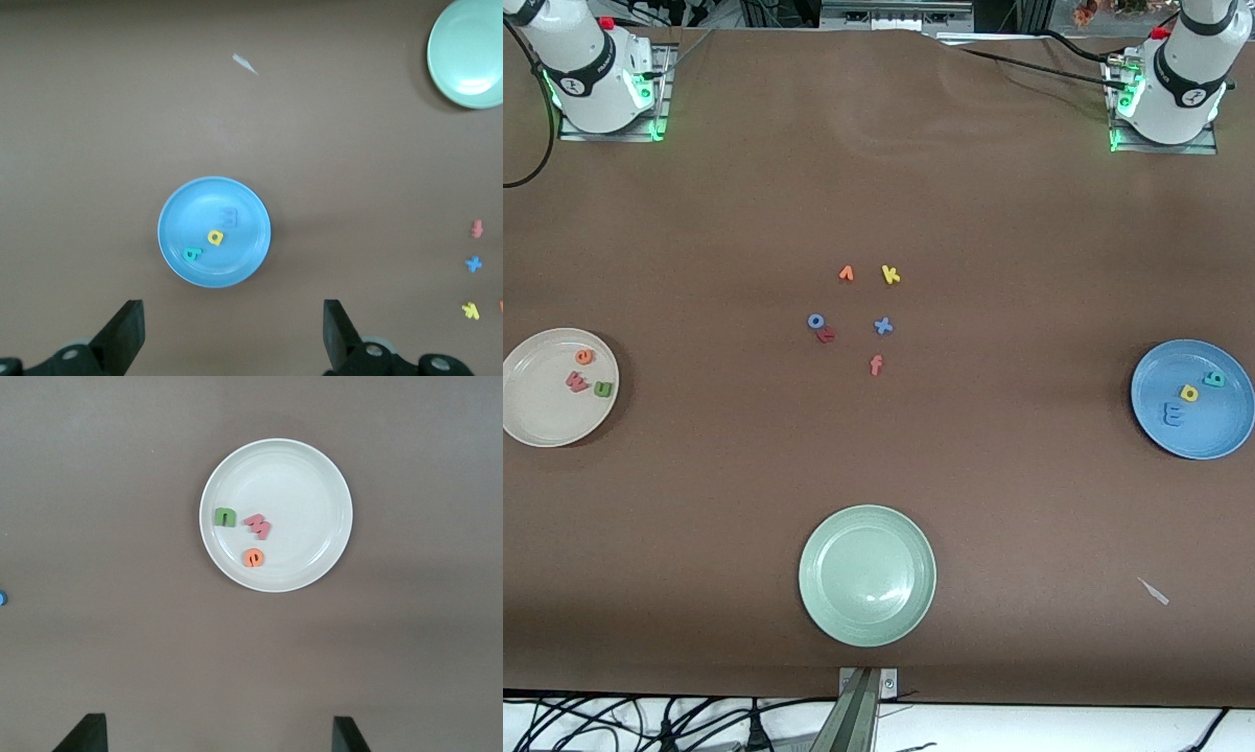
| estimated depth of the beige plate near x=300, y=496 | 0.514 m |
| d(the surface at x=71, y=390, the beige plate near x=300, y=496) | 0.321 m |
| the surface at x=97, y=598 / the surface at x=393, y=412 distance | 0.475 m |
| lens-to-surface at x=97, y=598 distance | 0.556 m |
| farther from viewpoint the surface at x=60, y=749 vs the surface at x=336, y=585 | The surface at x=336, y=585 |
| depth at the surface at x=350, y=401 | 0.492 m |
| the surface at x=336, y=585 to the surface at x=350, y=401 straight line | 0.241 m |
| the surface at x=393, y=412 depth (from camera) | 0.494 m |
